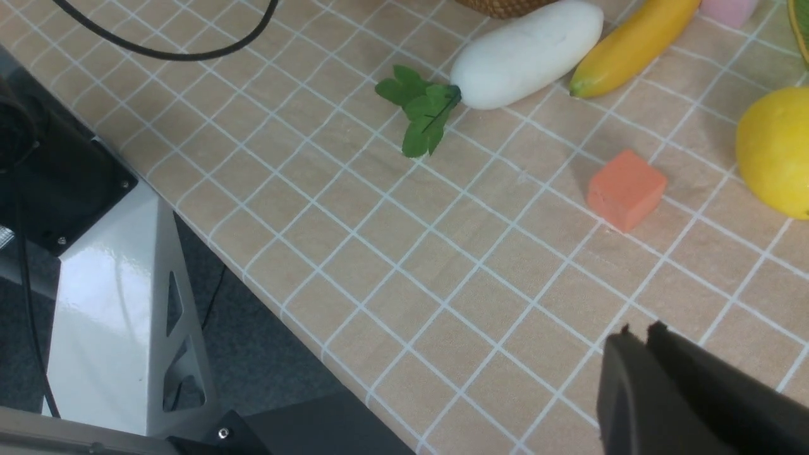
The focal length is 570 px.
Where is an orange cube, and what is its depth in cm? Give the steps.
Position in the image: (626, 190)
Edge pixels: (603, 218), (647, 163)
Apparent size = √((647 - 603)² + (218 - 163)²) = 70 px
True size ≈ 4.7 cm
Depth = focal length × true size / apparent size = 570 × 4.7 / 70 = 38.3 cm
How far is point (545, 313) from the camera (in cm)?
39.2
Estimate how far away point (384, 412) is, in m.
0.388
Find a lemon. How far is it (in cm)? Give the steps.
Position in the image: (773, 151)
Edge pixels: (772, 91), (772, 207)
Apparent size = 207 - 91 = 116 px
True size ≈ 7.4 cm
Depth = focal length × true size / apparent size = 570 × 7.4 / 116 = 36.4 cm
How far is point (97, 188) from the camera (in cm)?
49.6
